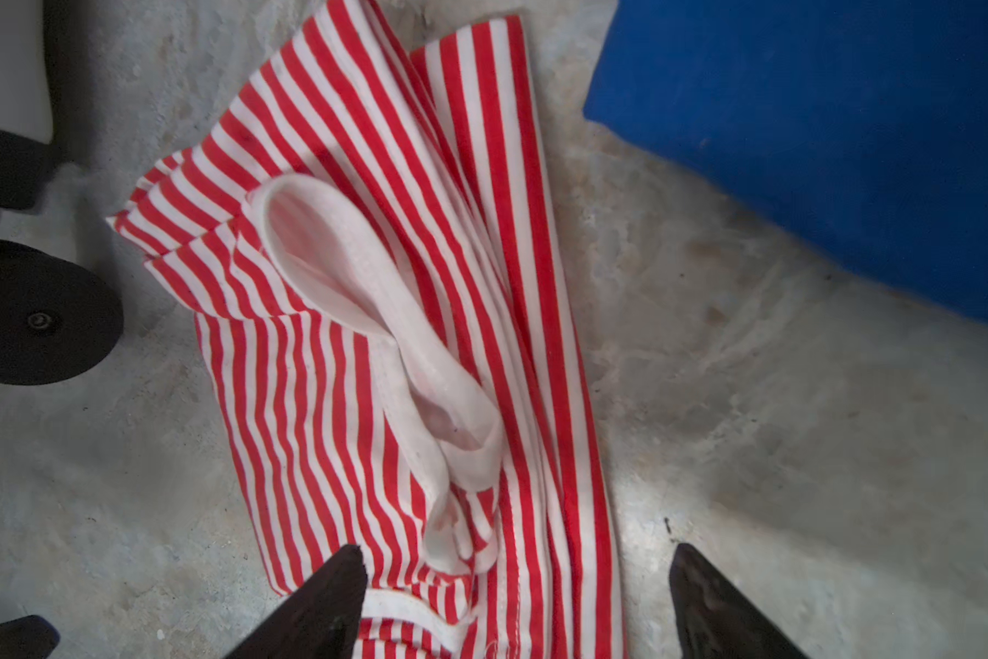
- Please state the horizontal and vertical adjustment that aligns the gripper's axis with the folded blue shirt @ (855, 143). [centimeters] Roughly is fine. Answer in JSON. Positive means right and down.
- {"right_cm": 7, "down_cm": -9}
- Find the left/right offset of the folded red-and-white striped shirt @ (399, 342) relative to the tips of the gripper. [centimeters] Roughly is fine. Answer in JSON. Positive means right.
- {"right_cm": -3}
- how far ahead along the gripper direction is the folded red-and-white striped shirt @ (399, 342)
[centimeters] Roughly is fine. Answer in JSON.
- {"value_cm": 5}
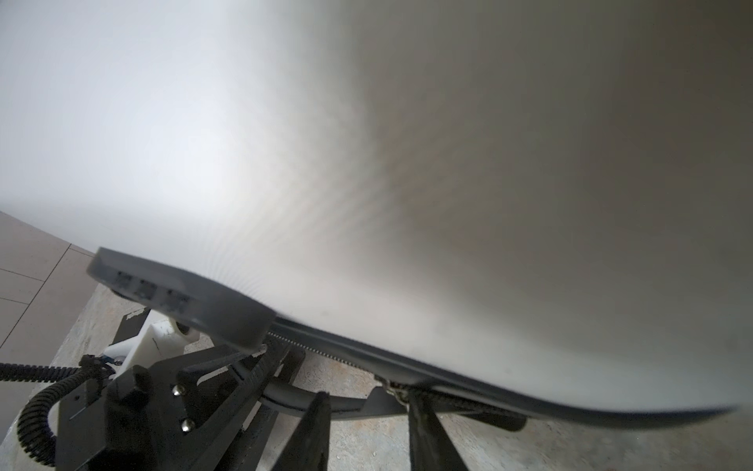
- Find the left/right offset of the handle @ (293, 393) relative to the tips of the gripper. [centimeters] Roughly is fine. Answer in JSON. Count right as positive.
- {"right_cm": -4}
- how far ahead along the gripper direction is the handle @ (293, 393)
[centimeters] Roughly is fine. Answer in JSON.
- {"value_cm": 5}
